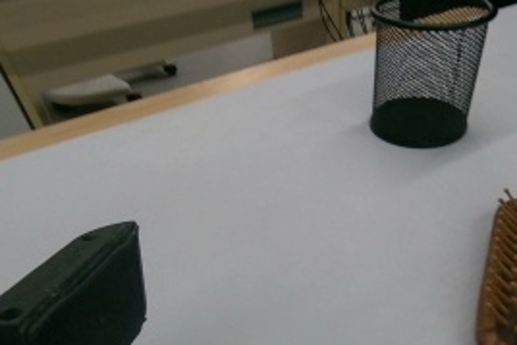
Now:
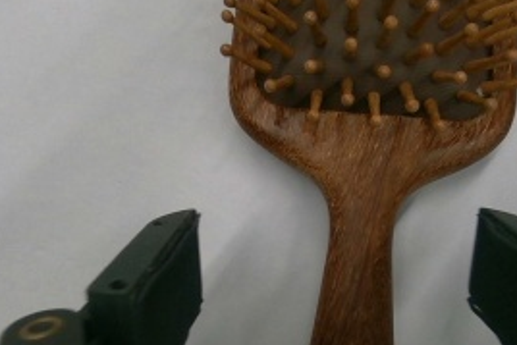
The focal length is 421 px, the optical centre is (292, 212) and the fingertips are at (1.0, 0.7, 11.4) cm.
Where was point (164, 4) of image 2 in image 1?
[427, 277]
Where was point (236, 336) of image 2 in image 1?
out of view
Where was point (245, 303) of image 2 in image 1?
out of view
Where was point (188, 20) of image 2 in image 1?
[438, 289]
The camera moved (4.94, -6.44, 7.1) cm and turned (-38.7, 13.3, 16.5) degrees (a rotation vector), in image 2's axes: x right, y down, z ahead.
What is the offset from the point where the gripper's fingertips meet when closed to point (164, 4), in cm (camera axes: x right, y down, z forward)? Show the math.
In image 1: (427, 277)
Lens distortion: small
Corrected for the turn = (427, 277) rotated by (38.7, -13.3, -16.5) degrees = (304, -57)
Parallax in x = 304 - 164 = 140 px
Pixels from centre = 304 - 292 = 12 px
Depth = (focal length * move right - pixels from centre * move ahead) / parallax = (421 * 4.94 - 12 * 7.1) / 140 = (2079.74 - 85.2) / 140 = 1994.54 / 140 = 14.2 cm
Right of the camera = (x - centre x) * depth / focal length = (164 - 292) * 14.2 / 421 = -4.3 cm
Down from the camera = (y - centre y) * depth / focal length = (4 - 212) * 14.2 / 421 = -7.0 cm
From the fingertips = (right, down, depth) - fingertips = (-4.3, -7.0, 14.2) - (1.0, 0.7, 11.4) = (-5.3, -7.7, 2.8) cm
Is that point where the fingertips would close? no
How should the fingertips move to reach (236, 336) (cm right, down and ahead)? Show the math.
In image 1: out of view, so can't triangulate
Depth by eye ≈ 12.2 cm
Right of the camera = (x - centre x) * depth / focal length = (236 - 292) * 12.2 / 421 = -1.6 cm
Down from the camera = (y - centre y) * depth / focal length = (336 - 212) * 12.2 / 421 = 3.6 cm
From the fingertips = (right, down, depth) - fingertips = (-1.6, 3.6, 12.2) - (1.0, 0.7, 11.4) = (-2.6, 2.9, 0.8) cm
Is that point where the fingertips would close? no
